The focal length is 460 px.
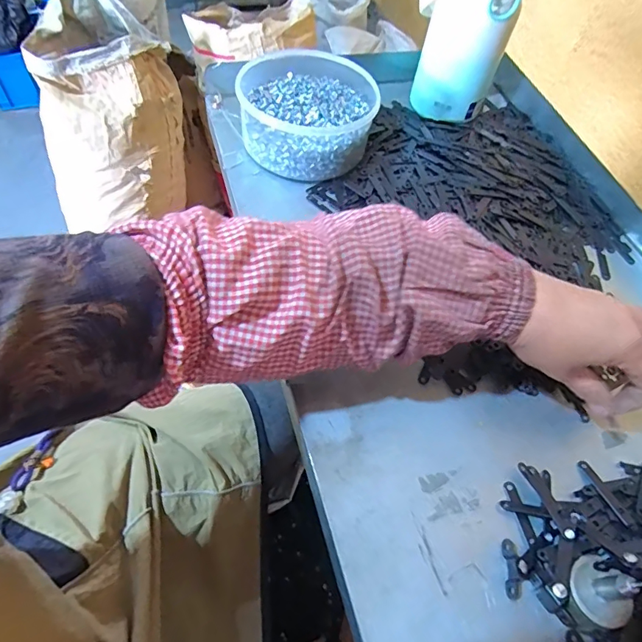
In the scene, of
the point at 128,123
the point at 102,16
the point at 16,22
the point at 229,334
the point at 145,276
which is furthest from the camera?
the point at 16,22

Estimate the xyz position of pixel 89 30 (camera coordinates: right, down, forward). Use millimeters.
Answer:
(-607, -762, 1211)

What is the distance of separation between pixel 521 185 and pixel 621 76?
1.096 meters

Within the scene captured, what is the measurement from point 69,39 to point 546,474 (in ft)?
4.565

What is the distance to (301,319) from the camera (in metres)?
0.273

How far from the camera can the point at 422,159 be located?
52.8cm

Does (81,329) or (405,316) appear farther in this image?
(405,316)

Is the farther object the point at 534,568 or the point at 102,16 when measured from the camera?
the point at 102,16

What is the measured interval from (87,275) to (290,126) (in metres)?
0.331

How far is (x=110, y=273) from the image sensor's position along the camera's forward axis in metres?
0.226

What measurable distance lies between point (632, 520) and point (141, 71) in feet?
3.895

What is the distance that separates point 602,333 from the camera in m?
0.295

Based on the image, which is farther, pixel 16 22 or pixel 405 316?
pixel 16 22

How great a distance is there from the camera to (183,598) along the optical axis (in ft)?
1.585

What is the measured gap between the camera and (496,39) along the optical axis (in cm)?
49.9

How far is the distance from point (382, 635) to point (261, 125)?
1.506ft

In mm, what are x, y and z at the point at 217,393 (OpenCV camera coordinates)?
(-123, 86, 546)

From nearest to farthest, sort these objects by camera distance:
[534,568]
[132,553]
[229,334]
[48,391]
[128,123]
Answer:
[48,391] < [229,334] < [534,568] < [132,553] < [128,123]

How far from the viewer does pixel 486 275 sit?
292mm

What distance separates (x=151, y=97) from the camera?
3.576 ft

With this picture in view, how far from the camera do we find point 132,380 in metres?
0.243

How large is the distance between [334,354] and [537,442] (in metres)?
0.185

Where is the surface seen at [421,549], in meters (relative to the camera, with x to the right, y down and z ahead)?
(0.067, 0.153, 0.308)
